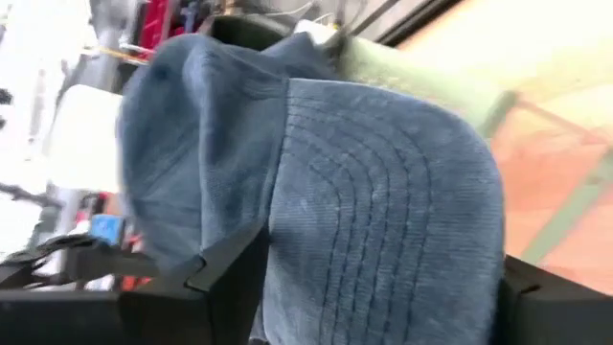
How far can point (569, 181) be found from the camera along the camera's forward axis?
0.838 ft

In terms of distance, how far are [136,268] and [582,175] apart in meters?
0.700

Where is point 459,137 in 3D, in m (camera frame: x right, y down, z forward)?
(0.036, -0.009, 0.074)

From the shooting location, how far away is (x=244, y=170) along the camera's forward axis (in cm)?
11.2

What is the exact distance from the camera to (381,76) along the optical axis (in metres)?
0.245

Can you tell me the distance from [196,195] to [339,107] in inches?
2.88

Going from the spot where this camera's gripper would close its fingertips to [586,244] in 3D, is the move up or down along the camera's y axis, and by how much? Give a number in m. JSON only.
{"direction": "down", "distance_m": 0.036}

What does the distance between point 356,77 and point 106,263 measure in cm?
59.3

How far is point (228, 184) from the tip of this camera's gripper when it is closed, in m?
0.042

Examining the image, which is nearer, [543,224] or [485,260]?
[485,260]

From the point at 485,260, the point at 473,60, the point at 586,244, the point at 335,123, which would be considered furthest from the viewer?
the point at 473,60

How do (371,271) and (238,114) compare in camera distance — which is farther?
(238,114)

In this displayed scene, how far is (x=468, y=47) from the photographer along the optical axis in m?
0.363

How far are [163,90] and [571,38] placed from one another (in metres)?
0.336

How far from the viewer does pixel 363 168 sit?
85 mm

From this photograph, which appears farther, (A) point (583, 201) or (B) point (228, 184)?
(A) point (583, 201)

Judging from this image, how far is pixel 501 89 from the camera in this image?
0.518 ft

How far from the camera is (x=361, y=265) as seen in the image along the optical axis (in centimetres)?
8.1

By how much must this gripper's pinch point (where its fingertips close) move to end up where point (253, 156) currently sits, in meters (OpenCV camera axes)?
(-0.030, -0.025, 0.002)

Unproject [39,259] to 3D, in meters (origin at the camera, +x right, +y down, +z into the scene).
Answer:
(-0.471, 0.149, 0.538)

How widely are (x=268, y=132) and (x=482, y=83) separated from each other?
12.7 centimetres

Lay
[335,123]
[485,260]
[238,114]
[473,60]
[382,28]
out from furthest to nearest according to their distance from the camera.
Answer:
[382,28] > [473,60] > [238,114] > [335,123] > [485,260]

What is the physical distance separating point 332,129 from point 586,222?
0.260 metres

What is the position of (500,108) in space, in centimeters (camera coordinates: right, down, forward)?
(9.9, -3.4, 15.8)

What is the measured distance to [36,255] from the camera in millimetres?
538

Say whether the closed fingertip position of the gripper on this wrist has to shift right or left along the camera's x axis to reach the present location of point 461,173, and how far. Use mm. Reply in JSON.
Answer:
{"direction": "right", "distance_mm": 25}

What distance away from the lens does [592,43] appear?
25.8 cm
